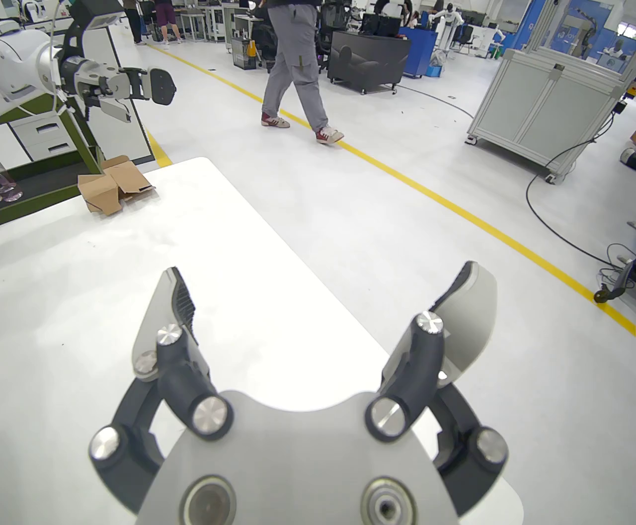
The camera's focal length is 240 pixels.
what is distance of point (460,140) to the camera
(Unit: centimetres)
The camera is 258.2 centimetres from point (460,140).
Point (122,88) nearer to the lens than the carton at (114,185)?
yes
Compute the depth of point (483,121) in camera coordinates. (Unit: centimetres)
The depth is 235.5 centimetres.
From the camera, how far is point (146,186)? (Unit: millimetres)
Roughly 575 millimetres from the viewpoint.
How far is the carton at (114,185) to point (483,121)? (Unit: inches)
About 122.6 inches, straight-line.
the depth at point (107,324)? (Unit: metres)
Roughly 0.383 metres from the viewpoint.
